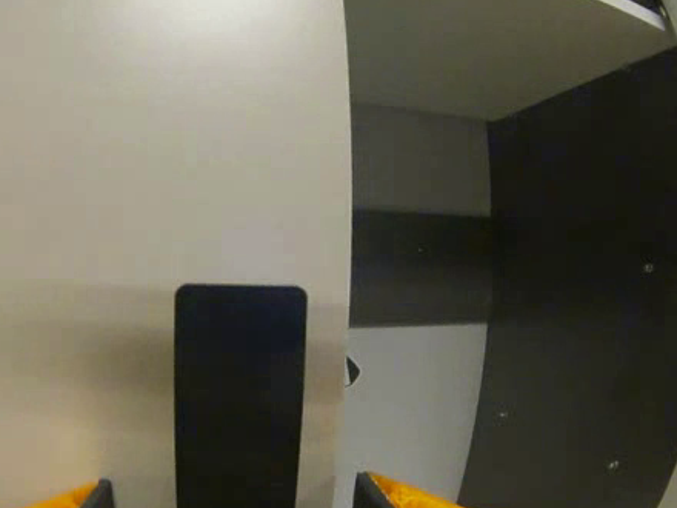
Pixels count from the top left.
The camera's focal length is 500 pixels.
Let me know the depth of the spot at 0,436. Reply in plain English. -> Roughly 0.109 m from the viewpoint.
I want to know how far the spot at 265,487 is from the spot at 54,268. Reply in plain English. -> It comes to 0.085 m.
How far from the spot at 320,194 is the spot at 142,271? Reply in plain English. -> I'd say 0.056 m.
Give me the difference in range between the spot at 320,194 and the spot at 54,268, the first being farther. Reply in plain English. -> Close to 0.024 m.
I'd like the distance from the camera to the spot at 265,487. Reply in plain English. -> Approximately 0.100 m.
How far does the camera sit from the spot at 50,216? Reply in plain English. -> 0.117 m from the camera.
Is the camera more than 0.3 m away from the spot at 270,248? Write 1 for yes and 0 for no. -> 0
